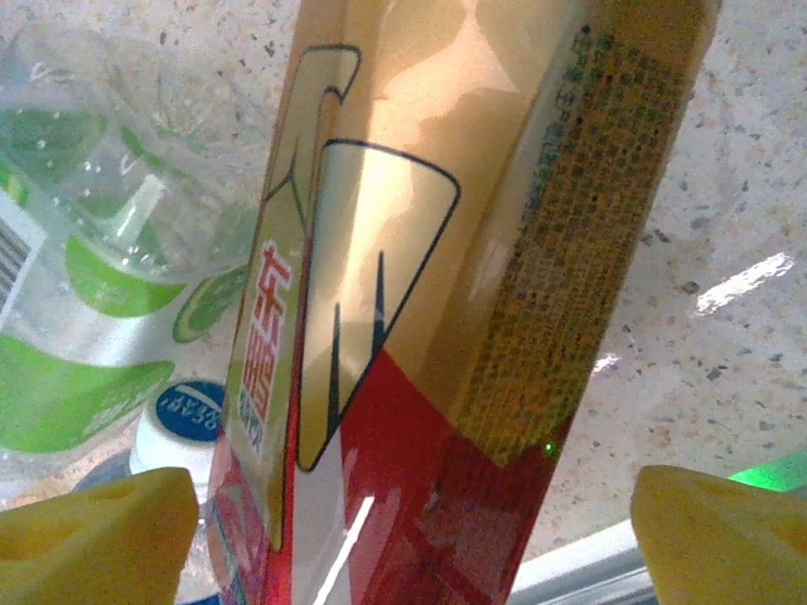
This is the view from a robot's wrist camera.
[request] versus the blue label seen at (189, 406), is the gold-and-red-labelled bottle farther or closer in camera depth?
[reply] closer
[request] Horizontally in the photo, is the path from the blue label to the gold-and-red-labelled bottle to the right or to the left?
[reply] right
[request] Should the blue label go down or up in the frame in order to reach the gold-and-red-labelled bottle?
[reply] up
